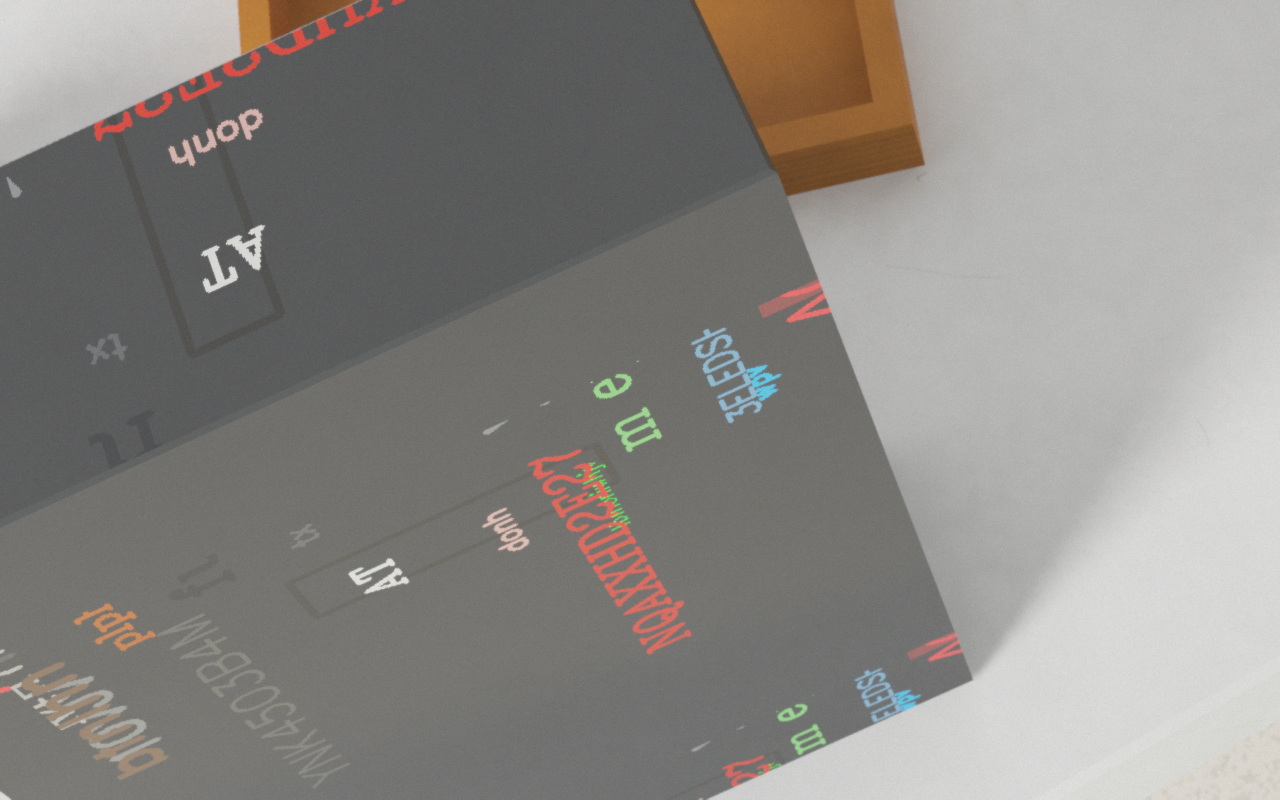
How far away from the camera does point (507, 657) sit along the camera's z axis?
51.9 cm

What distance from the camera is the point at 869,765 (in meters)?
0.599

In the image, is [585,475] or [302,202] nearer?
[302,202]

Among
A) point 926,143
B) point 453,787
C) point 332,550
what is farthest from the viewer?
point 926,143

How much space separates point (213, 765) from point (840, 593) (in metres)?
0.118

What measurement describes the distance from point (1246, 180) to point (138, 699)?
27.7 cm

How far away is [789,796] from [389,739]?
10.5 cm

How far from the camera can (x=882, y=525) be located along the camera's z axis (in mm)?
528

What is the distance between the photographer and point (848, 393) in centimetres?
48.4

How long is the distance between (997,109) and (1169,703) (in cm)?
14.4

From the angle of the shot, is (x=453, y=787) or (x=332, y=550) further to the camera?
(x=453, y=787)

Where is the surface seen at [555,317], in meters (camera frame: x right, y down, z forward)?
(-0.012, -0.012, 0.434)

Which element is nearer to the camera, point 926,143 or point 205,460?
point 205,460

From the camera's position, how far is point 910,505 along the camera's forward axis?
62.2 centimetres

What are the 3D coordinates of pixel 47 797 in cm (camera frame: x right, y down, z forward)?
(-10.0, 6.7, 50.1)

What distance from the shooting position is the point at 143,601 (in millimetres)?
459

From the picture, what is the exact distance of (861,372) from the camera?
25.12 inches

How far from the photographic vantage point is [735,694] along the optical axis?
56.6cm

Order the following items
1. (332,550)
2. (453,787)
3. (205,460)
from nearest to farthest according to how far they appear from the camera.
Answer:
(205,460), (332,550), (453,787)

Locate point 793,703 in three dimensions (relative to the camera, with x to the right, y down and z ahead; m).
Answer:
(0.030, 0.059, 0.579)

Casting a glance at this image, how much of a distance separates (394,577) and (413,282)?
0.229ft

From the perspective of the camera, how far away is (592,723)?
554 mm

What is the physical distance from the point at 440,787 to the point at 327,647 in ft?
0.228
